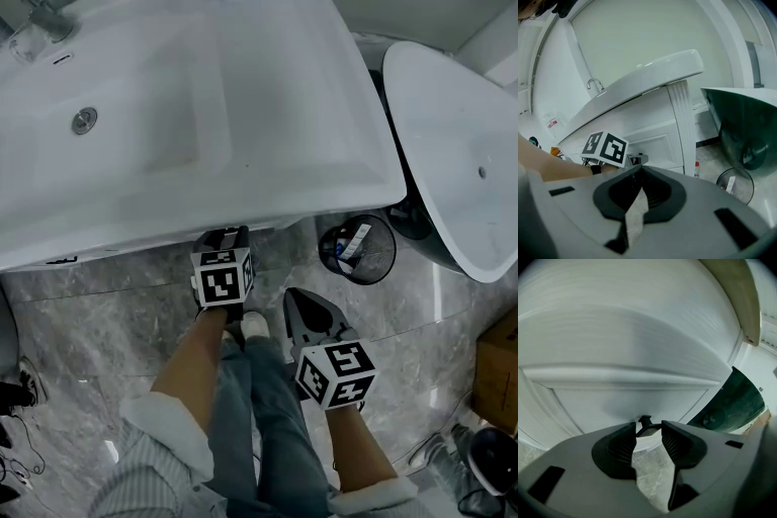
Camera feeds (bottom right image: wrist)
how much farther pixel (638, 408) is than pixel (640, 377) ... 3 centimetres
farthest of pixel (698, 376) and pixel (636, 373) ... pixel (698, 376)
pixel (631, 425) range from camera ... 8 centimetres
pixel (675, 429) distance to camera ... 7 centimetres
